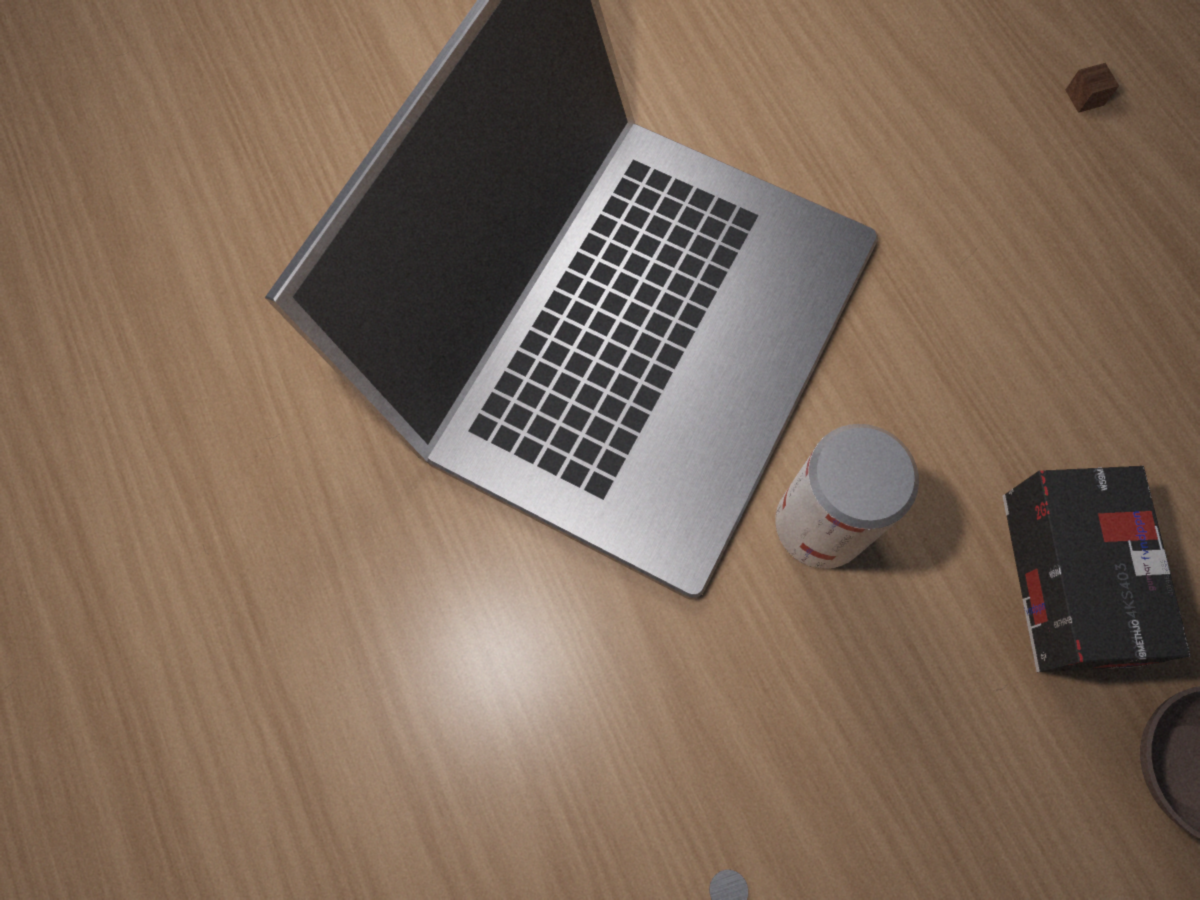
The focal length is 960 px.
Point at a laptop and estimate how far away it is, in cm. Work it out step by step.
Position in the image: (572, 295)
Edge pixels: (380, 137), (784, 426)
Apparent size = sqrt((784 - 380)**2 + (426 - 137)**2) = 497 px
Physical size ~ 34.2 cm
Depth = focal length * physical size / apparent size = 960 * 34.2 / 497 = 66.1 cm
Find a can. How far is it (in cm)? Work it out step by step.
Position in the image: (846, 495)
Edge pixels: (807, 459), (881, 533)
Apparent size = sqrt((881 - 807)**2 + (533 - 459)**2) = 105 px
Physical size ~ 6.1 cm
Depth = focal length * physical size / apparent size = 960 * 6.1 / 105 = 55.8 cm
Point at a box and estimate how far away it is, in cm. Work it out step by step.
Position in the image: (1093, 570)
Edge pixels: (1075, 469), (1114, 667)
Apparent size = sqrt((1114 - 1075)**2 + (667 - 469)**2) = 202 px
Physical size ~ 12.8 cm
Depth = focal length * physical size / apparent size = 960 * 12.8 / 202 = 60.8 cm
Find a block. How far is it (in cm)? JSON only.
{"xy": [1092, 87], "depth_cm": 78.3}
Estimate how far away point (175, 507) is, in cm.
69.0
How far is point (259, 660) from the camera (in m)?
0.656
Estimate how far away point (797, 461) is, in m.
0.704
